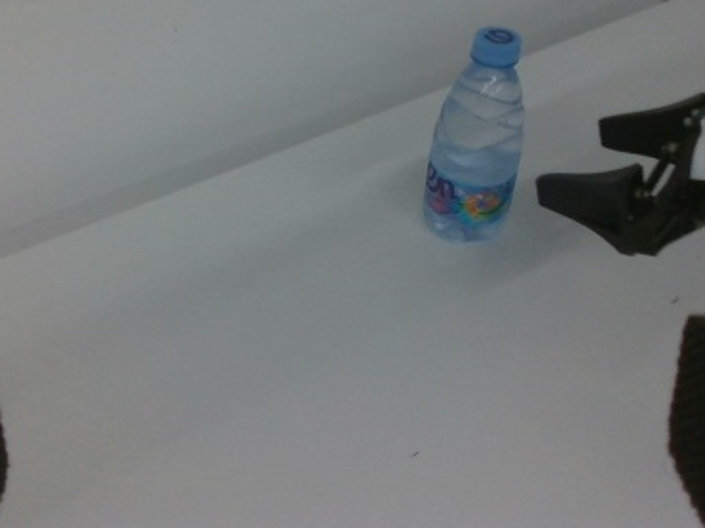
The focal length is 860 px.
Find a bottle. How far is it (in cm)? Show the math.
Position in the image: (479, 128)
Opposite edges: (463, 240), (493, 27)
Size in the image = √((493 − 463)² + (240 − 27)²) = 215 px
Actual size ≈ 15.8 cm
Distance from the camera = focal length × actual size ÷ size in the image = 860 × 15.8 ÷ 215 = 63.2 cm
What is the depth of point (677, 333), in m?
0.577
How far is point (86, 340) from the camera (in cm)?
57.3
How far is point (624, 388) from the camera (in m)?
0.542
